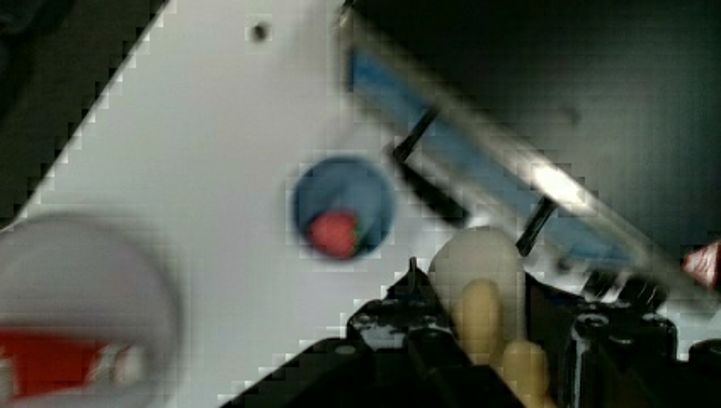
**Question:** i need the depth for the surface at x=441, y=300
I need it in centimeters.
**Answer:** 15.8 cm or so.

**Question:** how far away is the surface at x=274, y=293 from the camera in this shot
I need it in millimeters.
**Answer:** I'd estimate 554 mm.

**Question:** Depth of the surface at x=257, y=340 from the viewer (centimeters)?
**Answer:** The surface at x=257, y=340 sits about 54.7 cm away.

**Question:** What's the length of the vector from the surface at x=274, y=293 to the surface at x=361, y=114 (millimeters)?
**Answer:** I'd say 210 mm.

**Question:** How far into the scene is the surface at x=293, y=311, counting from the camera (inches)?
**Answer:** Estimated at 21.7 in.

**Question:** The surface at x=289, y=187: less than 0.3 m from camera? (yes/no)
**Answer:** No.

